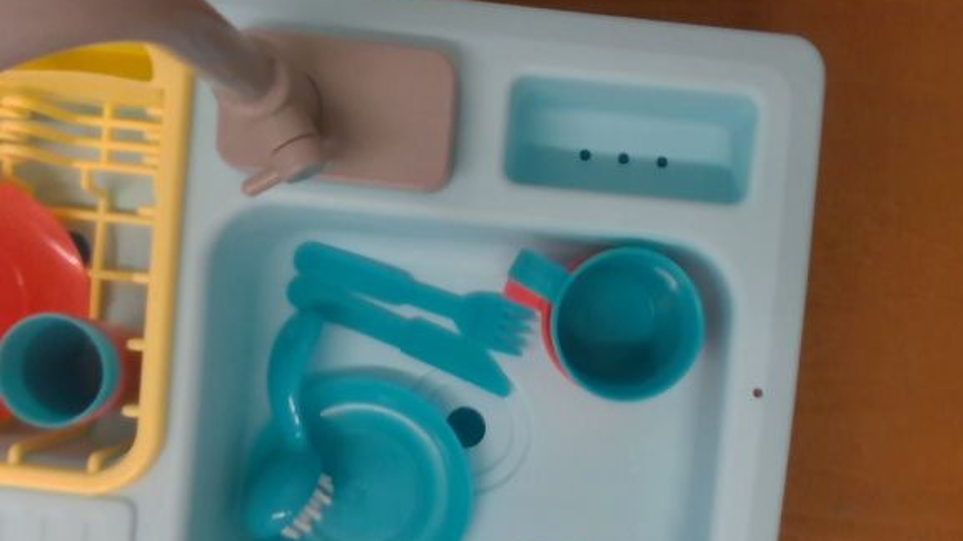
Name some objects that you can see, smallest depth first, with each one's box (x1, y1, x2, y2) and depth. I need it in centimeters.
1. teal toy cup: [0, 314, 140, 429], 40.4 cm
2. teal toy ladle: [244, 312, 324, 539], 41.7 cm
3. yellow dish rack: [0, 43, 194, 496], 41.8 cm
4. teal toy cup: [509, 247, 704, 401], 42.2 cm
5. red toy plate: [0, 182, 90, 339], 43.0 cm
6. teal toy fork: [294, 242, 534, 356], 44.1 cm
7. teal toy knife: [287, 276, 511, 396], 44.4 cm

